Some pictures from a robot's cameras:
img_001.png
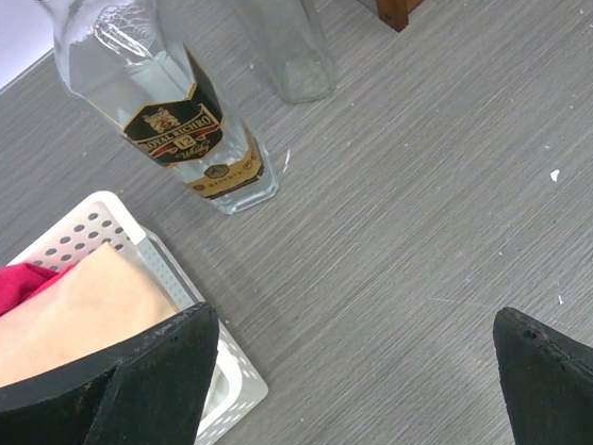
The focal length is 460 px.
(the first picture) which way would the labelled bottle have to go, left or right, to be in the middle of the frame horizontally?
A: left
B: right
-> B
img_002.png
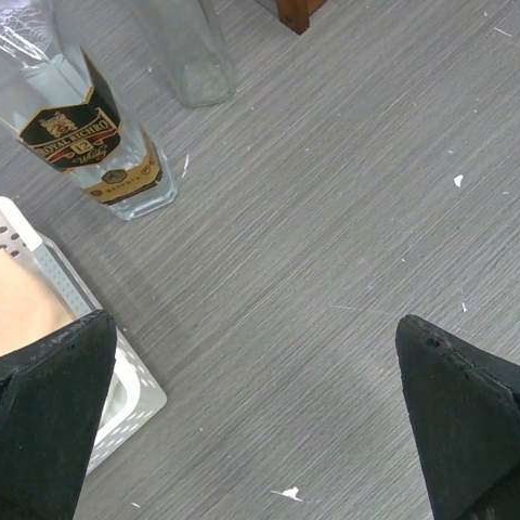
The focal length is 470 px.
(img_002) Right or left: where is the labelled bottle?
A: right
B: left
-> B
